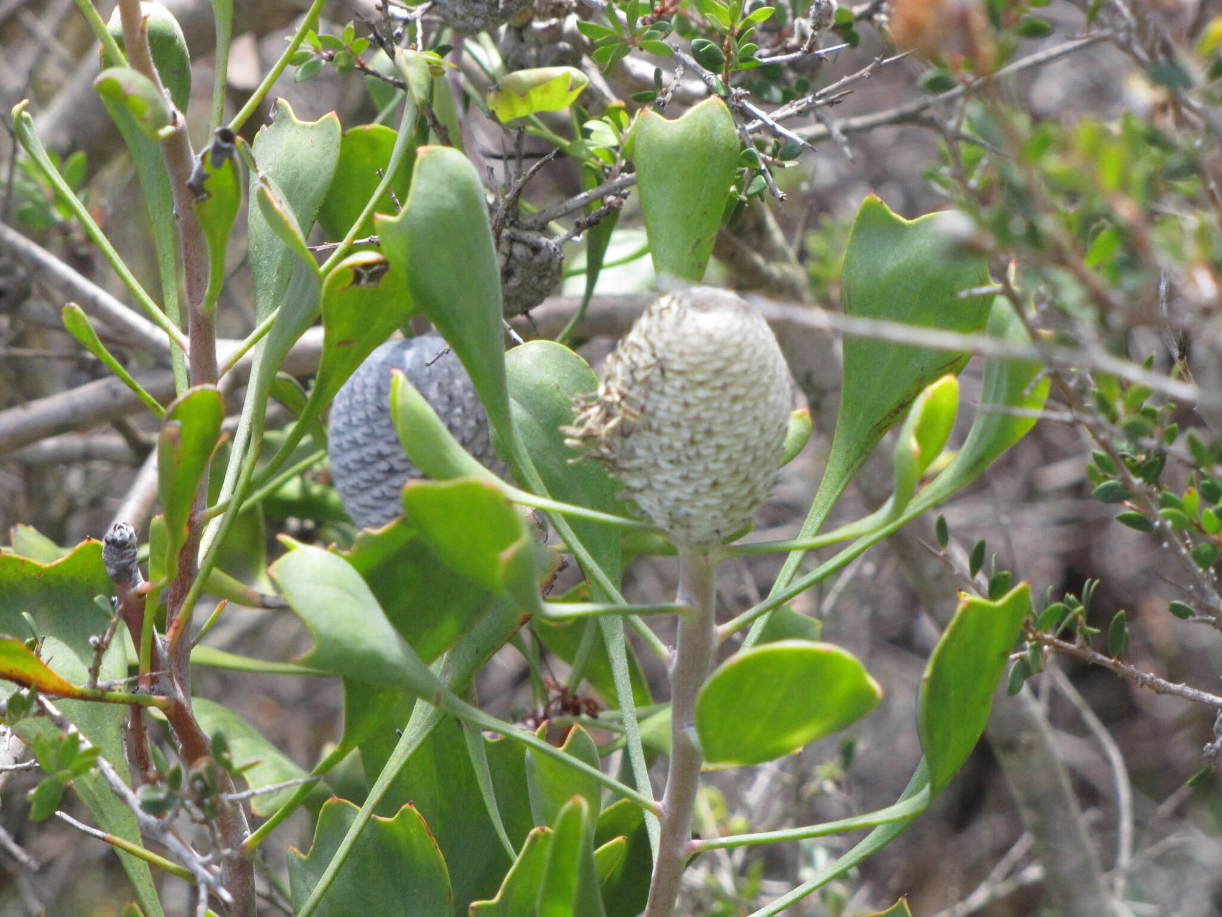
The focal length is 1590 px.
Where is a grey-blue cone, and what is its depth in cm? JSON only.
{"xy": [376, 434], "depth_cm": 24.2}
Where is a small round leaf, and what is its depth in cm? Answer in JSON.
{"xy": [781, 701], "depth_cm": 17.5}
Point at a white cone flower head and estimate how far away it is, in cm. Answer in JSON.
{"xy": [692, 415], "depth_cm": 19.1}
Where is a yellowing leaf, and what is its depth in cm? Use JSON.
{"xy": [537, 92], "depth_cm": 23.5}
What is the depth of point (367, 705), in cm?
21.4
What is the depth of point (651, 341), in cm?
19.1
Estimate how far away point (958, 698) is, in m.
0.192
